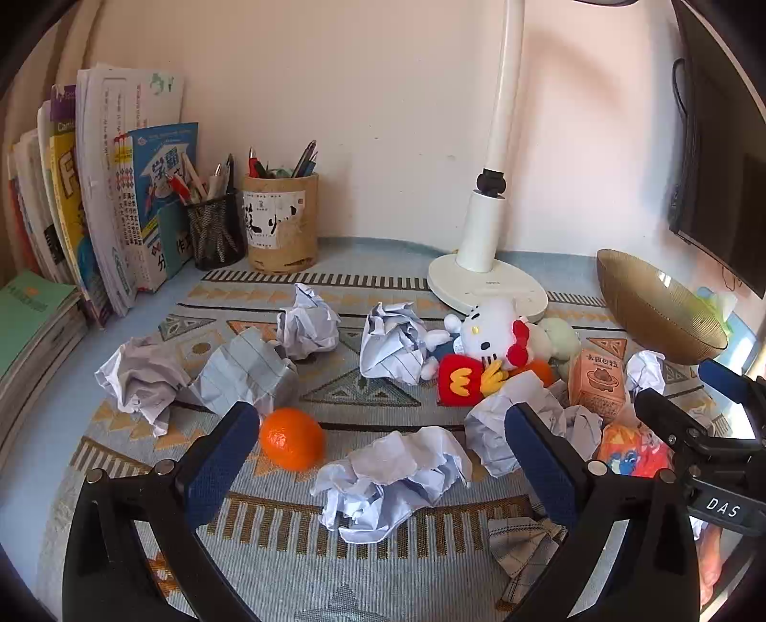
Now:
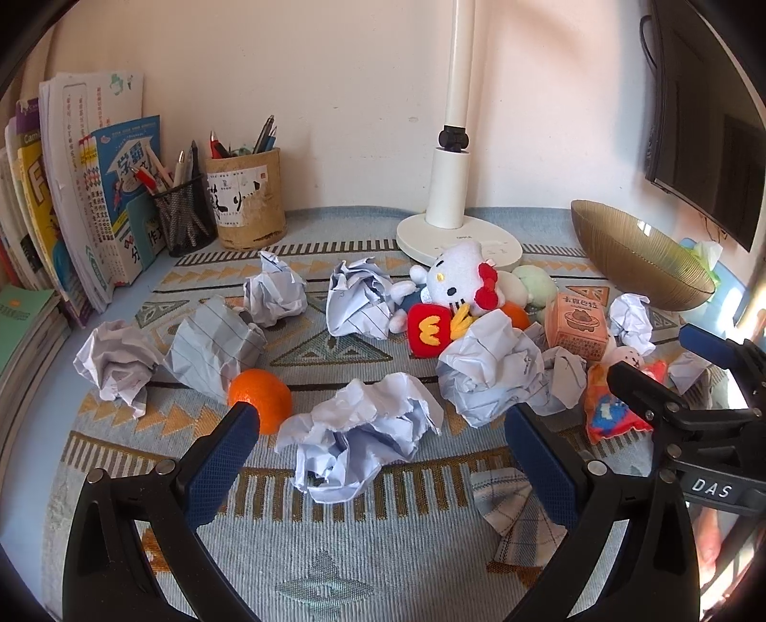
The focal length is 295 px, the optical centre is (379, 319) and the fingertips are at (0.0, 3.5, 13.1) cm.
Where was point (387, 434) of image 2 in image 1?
[419, 483]
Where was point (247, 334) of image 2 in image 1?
[283, 371]
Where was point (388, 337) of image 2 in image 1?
[418, 383]
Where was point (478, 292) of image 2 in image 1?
[510, 349]
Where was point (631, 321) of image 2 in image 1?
[646, 378]
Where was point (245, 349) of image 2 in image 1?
[280, 386]
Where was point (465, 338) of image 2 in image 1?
[497, 396]
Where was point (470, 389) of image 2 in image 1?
[498, 446]
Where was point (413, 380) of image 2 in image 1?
[448, 435]
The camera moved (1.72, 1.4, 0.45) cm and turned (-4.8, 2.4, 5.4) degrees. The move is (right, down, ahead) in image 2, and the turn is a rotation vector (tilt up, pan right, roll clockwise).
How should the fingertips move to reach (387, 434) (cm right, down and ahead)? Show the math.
In image 1: (419, 483)
Lens distortion: too large to triangulate
Estimated depth ≈ 12.8 cm
Right of the camera ≈ 0.4 cm
Down from the camera ≈ 5.3 cm
From the fingertips = (right, down, depth) − fingertips = (0.4, 5.3, 12.8) − (0.0, 3.5, 13.1) = (0.4, 1.8, -0.3) cm
Between the fingers? maybe
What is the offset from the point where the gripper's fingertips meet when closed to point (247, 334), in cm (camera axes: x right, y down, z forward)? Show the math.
In image 1: (283, 371)
Lens distortion: too large to triangulate
Estimated depth ≈ 16.4 cm
Right of the camera ≈ -8.0 cm
Down from the camera ≈ 0.9 cm
From the fingertips = (right, down, depth) − fingertips = (-8.0, 0.9, 16.4) − (0.0, 3.5, 13.1) = (-8.0, -2.6, 3.3) cm
Between the fingers? no
